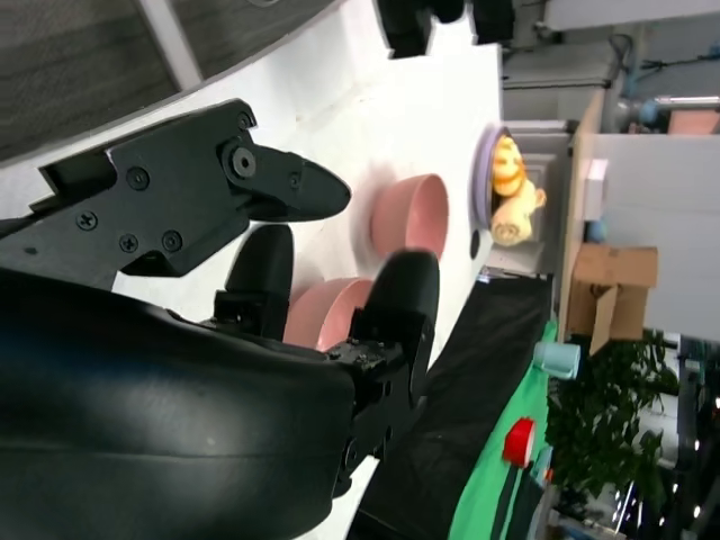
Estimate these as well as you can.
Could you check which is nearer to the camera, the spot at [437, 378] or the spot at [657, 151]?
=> spot at [437, 378]
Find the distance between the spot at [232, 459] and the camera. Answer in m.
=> 0.06
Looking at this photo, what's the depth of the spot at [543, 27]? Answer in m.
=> 2.29
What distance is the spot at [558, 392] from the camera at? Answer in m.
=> 3.58
